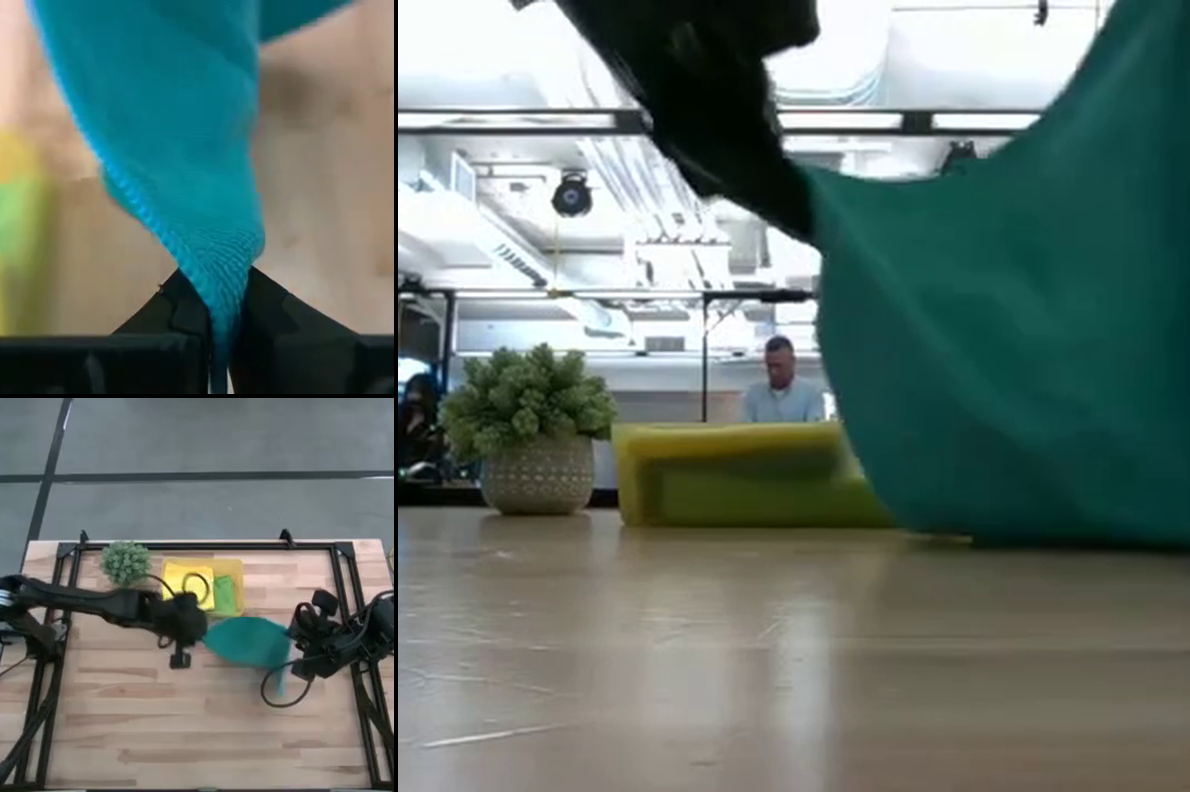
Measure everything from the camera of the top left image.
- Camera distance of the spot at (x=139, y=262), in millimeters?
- Approx. 262 millimeters.
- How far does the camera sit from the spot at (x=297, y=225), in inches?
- Approx. 10.6 inches.
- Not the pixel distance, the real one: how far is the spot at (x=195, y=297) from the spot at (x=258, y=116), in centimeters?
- Approx. 25.2 centimeters.
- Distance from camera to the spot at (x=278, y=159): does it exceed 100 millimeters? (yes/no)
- Yes.
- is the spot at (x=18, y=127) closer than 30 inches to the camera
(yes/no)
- Yes.
